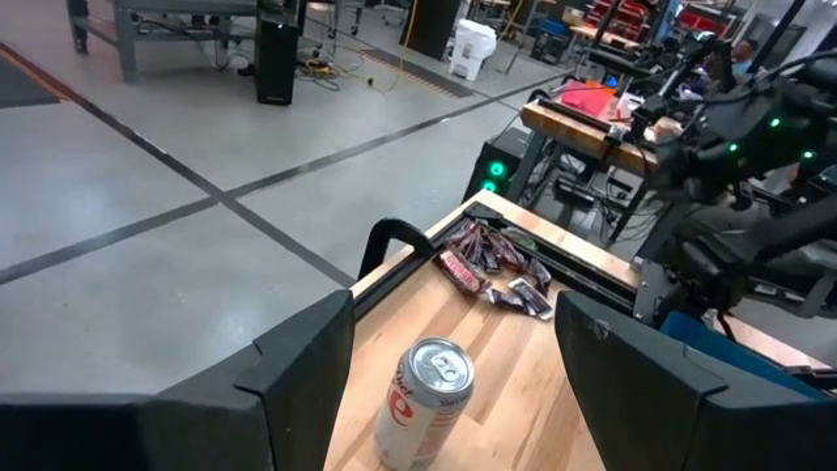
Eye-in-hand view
Q: In the direction the gripper is pointing, how far off is the can located at (432, 385) in m? No need to be exact.
A: About 0.17 m along the axis.
Q: Does the robot need to move its hand up or down, as its camera sees things, to point at the can located at (432, 385)?
A: Move down in the image.
